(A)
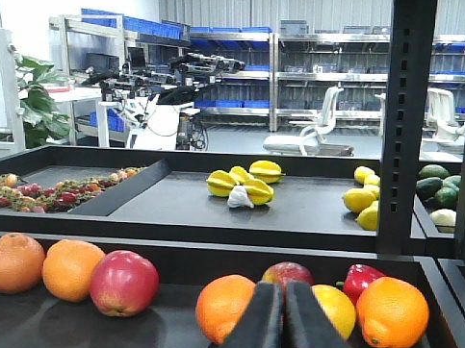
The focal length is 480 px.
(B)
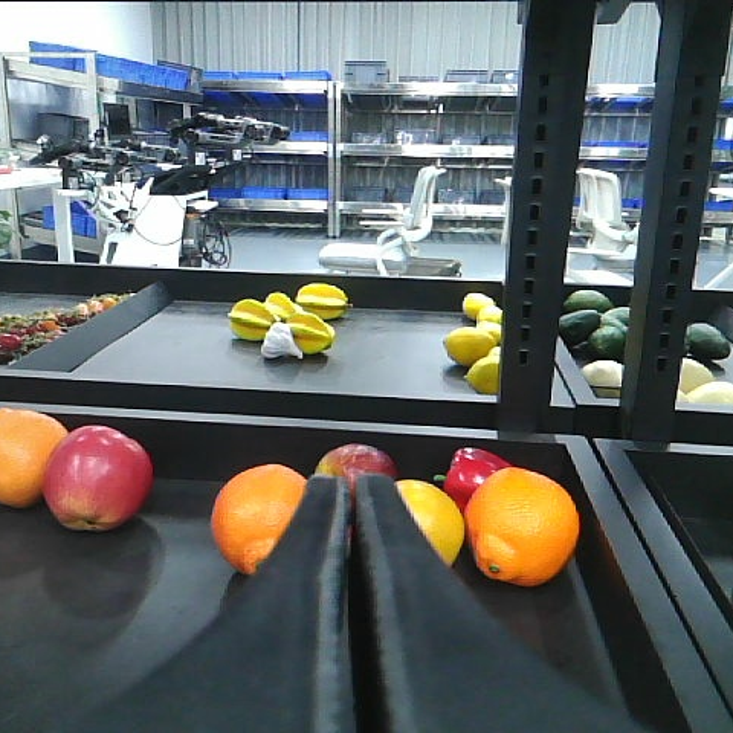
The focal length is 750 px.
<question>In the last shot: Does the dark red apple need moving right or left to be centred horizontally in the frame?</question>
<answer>right</answer>
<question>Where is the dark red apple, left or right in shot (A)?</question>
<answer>left</answer>
